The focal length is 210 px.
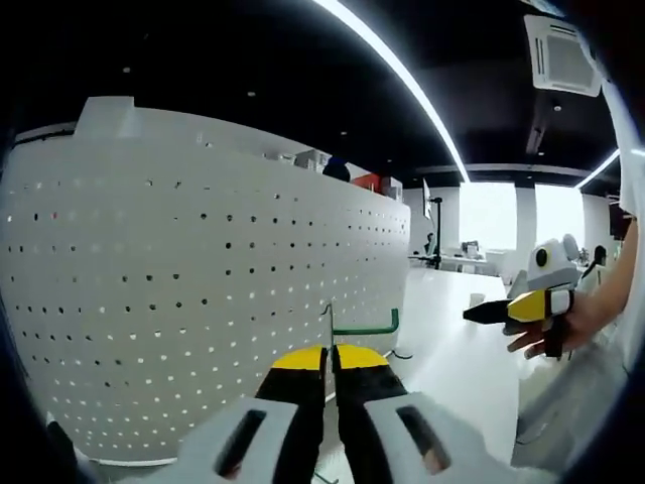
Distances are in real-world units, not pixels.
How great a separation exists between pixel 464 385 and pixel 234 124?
3.22 metres

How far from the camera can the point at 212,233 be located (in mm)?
171

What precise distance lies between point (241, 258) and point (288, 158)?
9.067ft

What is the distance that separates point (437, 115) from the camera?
203.4cm

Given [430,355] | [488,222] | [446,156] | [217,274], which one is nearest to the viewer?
[217,274]

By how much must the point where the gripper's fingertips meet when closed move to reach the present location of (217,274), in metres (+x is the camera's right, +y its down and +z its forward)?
(-0.097, -0.024, 0.053)

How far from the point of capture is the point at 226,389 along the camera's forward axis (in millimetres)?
181

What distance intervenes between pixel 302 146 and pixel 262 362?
349.9 centimetres

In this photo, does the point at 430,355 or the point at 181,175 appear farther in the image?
the point at 430,355

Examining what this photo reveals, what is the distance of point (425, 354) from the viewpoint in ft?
1.52

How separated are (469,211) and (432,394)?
5.49m

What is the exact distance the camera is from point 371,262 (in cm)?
36.6

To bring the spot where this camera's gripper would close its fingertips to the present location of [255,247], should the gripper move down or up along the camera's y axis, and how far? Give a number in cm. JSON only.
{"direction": "up", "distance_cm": 4.9}

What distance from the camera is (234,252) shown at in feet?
0.62

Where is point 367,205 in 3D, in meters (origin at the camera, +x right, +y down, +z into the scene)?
(0.068, -0.067, 0.341)

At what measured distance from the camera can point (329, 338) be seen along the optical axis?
300mm

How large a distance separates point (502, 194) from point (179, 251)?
6036mm

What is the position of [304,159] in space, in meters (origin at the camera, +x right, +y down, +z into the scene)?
(-0.299, -1.232, 2.865)

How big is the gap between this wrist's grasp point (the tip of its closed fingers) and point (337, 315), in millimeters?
192

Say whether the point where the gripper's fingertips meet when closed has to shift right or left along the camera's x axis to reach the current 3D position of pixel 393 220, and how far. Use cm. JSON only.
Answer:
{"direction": "right", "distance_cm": 14.0}

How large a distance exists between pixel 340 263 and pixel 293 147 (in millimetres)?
3245

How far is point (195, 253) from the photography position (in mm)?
161

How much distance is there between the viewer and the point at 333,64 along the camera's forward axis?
1.66m

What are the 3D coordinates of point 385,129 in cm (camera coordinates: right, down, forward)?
(95.9, -187.2, 296.8)

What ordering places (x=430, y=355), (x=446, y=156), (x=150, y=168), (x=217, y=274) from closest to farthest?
1. (x=150, y=168)
2. (x=217, y=274)
3. (x=430, y=355)
4. (x=446, y=156)

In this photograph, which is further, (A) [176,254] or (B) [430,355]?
(B) [430,355]

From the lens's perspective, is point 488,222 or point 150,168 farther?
point 488,222
